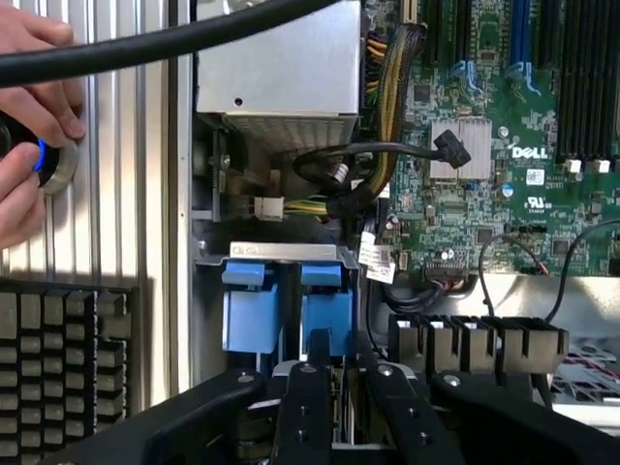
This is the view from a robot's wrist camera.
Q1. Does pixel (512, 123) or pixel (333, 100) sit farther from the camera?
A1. pixel (512, 123)

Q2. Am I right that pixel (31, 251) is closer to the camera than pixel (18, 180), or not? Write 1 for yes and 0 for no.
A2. 0

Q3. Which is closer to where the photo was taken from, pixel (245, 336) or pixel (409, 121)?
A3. pixel (245, 336)

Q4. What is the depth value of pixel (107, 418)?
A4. about 11.6 in

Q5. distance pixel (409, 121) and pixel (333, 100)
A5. about 6.4 in

